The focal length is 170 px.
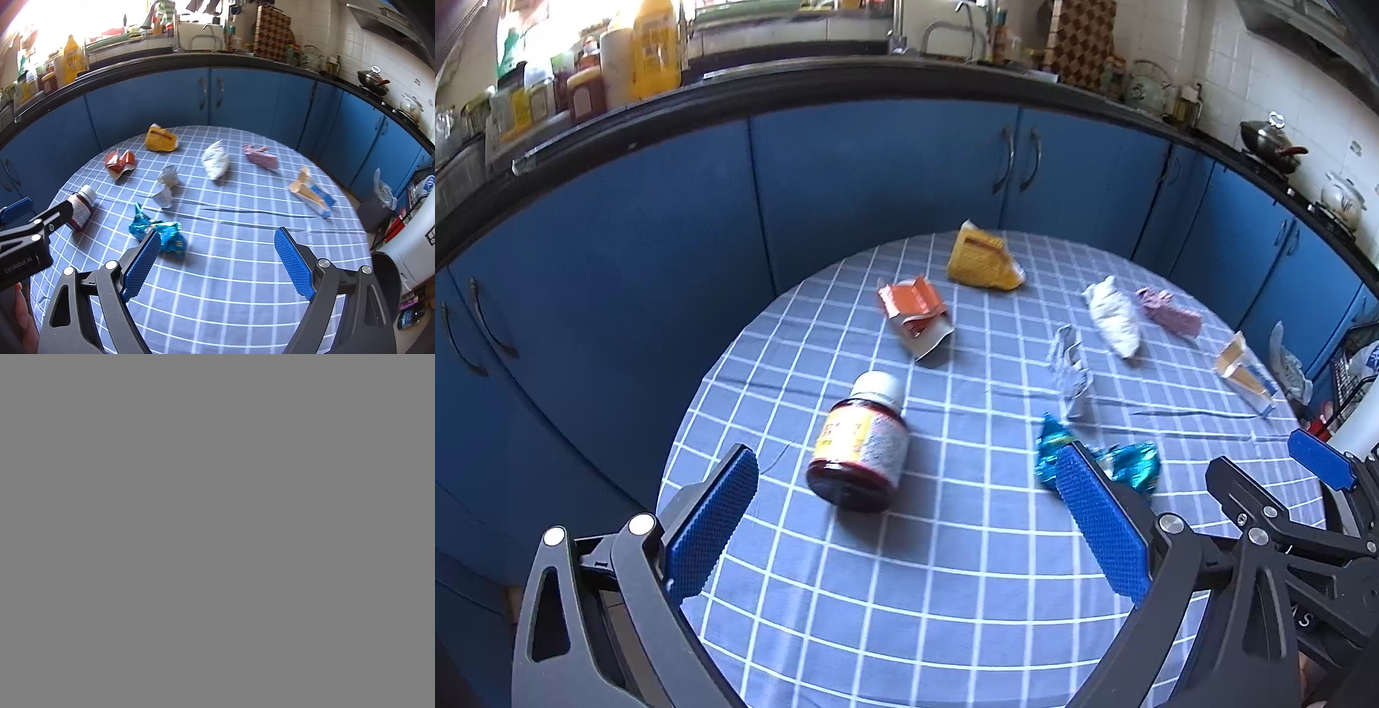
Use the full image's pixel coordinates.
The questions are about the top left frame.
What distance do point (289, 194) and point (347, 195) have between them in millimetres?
1285

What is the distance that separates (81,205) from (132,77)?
348 millimetres

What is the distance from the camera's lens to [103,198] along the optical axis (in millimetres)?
231

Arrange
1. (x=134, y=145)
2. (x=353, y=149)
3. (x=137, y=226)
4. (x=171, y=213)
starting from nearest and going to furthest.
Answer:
(x=137, y=226) < (x=171, y=213) < (x=134, y=145) < (x=353, y=149)

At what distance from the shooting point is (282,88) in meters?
0.648

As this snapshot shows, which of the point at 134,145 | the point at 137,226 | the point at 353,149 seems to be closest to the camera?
the point at 137,226

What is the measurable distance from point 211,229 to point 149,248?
0.124 m

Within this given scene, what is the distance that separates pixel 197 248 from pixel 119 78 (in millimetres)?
435

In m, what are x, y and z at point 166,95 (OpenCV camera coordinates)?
(-0.150, -0.258, 0.421)

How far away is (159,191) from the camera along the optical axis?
0.692 ft

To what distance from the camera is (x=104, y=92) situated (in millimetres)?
310

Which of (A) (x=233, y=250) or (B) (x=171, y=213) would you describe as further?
(B) (x=171, y=213)

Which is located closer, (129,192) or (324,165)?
(129,192)

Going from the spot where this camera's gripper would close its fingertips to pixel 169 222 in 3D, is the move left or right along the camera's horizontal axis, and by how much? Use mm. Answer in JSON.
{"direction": "left", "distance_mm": 54}

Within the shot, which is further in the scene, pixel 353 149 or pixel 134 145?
pixel 353 149

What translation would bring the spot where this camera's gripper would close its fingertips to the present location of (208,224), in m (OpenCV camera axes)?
(-0.013, 0.016, 0.085)

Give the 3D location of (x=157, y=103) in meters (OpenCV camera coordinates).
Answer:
(-0.173, -0.237, 0.421)

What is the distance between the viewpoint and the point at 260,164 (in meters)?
0.302

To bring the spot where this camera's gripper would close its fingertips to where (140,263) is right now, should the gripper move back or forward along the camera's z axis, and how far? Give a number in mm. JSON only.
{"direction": "back", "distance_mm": 53}

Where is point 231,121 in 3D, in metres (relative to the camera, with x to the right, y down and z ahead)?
(0.057, -0.249, 0.626)

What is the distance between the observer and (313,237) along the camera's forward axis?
201 mm

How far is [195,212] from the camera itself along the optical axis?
8.93 inches

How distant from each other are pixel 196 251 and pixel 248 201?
0.107 m

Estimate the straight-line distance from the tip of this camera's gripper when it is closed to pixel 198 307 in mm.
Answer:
94

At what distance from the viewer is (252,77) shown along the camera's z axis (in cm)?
53.2

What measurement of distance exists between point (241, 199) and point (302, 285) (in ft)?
0.605

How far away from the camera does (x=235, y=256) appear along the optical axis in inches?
7.28
